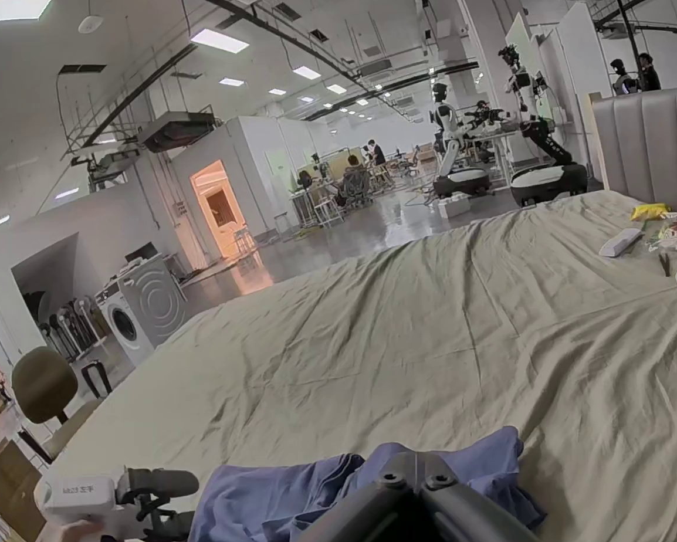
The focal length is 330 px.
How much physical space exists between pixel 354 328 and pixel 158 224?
843.9cm

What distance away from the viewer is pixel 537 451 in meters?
0.27

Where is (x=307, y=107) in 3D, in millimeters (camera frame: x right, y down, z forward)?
(-934, -4057, 7811)

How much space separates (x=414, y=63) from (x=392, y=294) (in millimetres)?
8156

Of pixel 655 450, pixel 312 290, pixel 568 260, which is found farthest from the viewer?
pixel 312 290

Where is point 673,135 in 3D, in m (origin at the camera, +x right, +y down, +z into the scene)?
(0.780, -0.384, 0.484)

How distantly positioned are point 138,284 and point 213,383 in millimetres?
2363

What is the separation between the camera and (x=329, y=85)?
7.42 m

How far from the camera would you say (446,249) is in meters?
0.98

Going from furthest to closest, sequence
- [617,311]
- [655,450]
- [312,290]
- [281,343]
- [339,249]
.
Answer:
1. [339,249]
2. [312,290]
3. [281,343]
4. [617,311]
5. [655,450]

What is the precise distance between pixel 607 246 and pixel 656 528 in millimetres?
619

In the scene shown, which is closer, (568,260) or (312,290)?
(568,260)

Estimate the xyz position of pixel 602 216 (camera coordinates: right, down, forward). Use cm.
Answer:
(74.8, -18.7, 75.3)

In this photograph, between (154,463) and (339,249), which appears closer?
(154,463)

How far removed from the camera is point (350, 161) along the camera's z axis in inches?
277.63

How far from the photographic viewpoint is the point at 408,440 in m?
0.37

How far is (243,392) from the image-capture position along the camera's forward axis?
660 millimetres

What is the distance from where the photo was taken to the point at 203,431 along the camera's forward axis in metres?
0.58

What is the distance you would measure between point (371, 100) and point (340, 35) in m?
2.16

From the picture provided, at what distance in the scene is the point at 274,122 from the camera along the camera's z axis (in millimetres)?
7950

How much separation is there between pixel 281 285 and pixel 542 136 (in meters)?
2.55

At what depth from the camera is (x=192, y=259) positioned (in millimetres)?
8008

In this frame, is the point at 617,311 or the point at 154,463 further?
the point at 154,463
